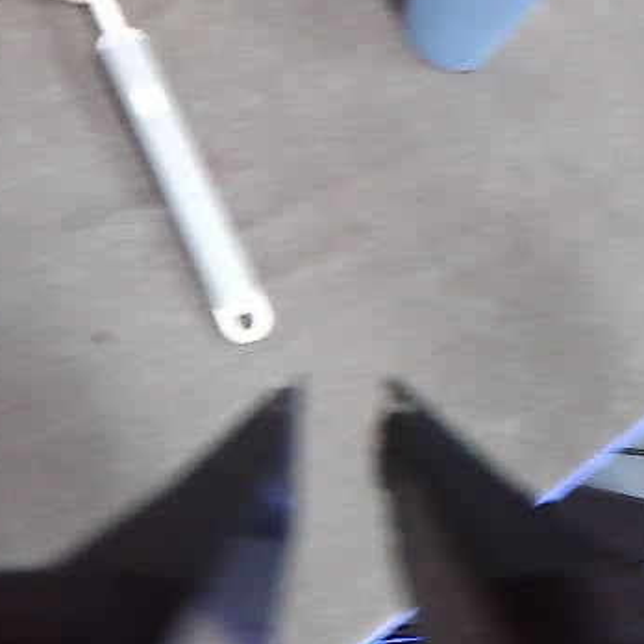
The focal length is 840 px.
Distance, please: fingertips to the grey handle @ (239, 306).
1. 0.234 m 2. 0.115 m
1
